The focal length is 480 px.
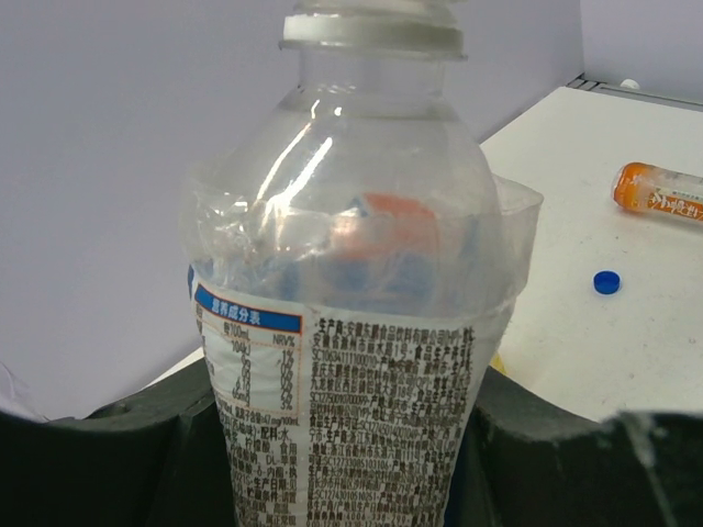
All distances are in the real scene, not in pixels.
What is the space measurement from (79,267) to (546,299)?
638mm

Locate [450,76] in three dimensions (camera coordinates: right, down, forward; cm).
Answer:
(17.8, -33.2, 83.9)

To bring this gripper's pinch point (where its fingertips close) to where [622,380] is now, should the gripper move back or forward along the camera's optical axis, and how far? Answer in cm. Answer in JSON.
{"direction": "forward", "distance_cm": 35.4}

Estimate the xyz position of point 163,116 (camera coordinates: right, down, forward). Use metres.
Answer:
(-0.248, -0.194, 0.639)

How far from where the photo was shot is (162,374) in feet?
2.657

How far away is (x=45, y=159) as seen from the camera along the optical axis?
59.4 centimetres

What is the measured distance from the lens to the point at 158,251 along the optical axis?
716mm

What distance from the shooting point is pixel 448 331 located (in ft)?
0.212

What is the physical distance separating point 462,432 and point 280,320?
0.037 meters

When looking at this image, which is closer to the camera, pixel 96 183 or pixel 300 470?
pixel 300 470

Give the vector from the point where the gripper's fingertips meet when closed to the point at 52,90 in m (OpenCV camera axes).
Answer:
(-0.350, -0.221, 0.417)

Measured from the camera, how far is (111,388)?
2.542 ft

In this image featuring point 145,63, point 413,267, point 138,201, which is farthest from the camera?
point 138,201

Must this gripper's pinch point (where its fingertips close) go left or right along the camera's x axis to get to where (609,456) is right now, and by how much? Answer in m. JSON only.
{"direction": "right", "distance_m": 0.020}

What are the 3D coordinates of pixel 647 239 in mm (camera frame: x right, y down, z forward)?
(399, -32, 620)

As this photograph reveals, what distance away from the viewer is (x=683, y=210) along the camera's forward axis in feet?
1.938

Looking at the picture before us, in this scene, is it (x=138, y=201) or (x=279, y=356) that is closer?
(x=279, y=356)

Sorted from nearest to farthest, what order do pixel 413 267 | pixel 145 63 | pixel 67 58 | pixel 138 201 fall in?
1. pixel 413 267
2. pixel 67 58
3. pixel 145 63
4. pixel 138 201

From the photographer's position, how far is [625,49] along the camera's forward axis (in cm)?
89.2

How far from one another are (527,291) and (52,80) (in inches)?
25.31

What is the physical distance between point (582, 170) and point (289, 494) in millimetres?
816

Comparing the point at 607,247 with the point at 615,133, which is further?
the point at 615,133

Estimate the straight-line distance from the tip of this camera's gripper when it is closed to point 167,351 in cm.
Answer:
72.6

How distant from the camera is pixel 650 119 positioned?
79.3cm

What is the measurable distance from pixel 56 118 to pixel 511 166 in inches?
27.38

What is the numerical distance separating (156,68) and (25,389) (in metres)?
0.498

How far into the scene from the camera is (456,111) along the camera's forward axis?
2.886 ft
